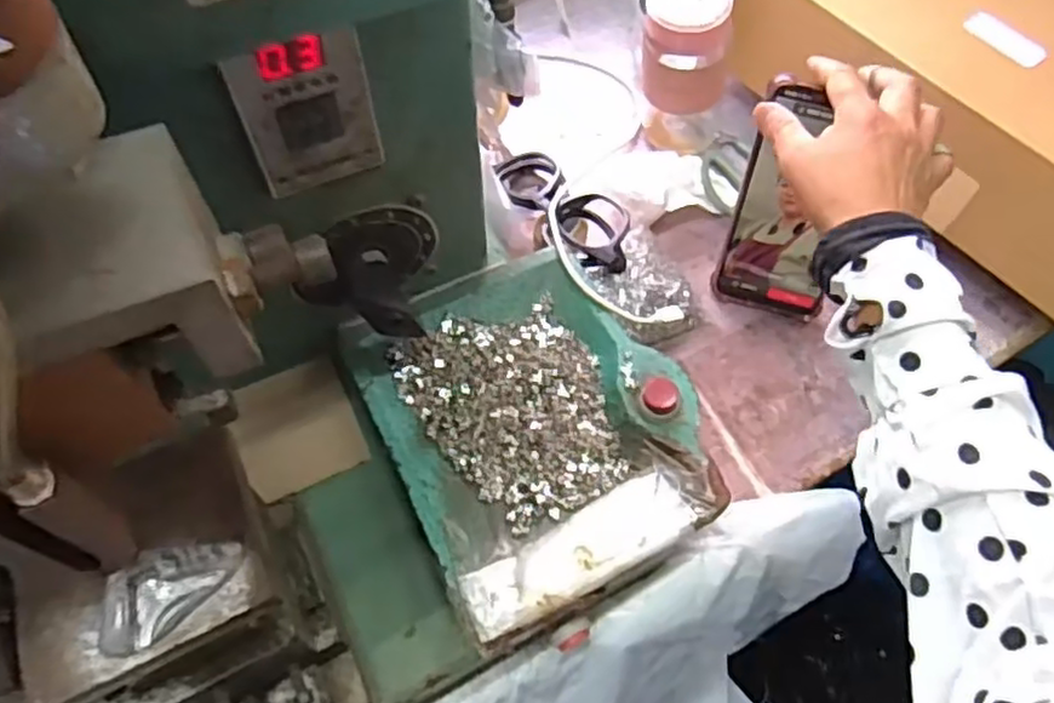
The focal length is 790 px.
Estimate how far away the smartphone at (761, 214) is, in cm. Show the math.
Edge pixels: (819, 88), (762, 308)
Real size across the line of sight ≈ 15.1 cm
Apparent size = sqrt((819 - 762)^2 + (308 - 88)^2) = 227 px
Distance = focal length * real size / apparent size = 790 * 15.1 / 227 = 52.6 cm
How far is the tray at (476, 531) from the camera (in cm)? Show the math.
Edge pixels: (475, 273), (616, 589)
Real size across the line of sight ≈ 19.0 cm
Apparent size = sqrt((616 - 475)^2 + (589 - 273)^2) = 346 px
Distance = focal length * real size / apparent size = 790 * 19.0 / 346 = 43.4 cm
